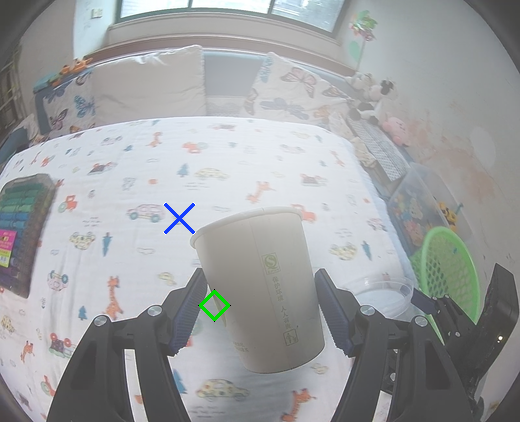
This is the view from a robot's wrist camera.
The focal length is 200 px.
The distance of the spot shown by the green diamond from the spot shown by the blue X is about 119 millimetres.
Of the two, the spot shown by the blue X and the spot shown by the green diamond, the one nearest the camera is the spot shown by the green diamond.
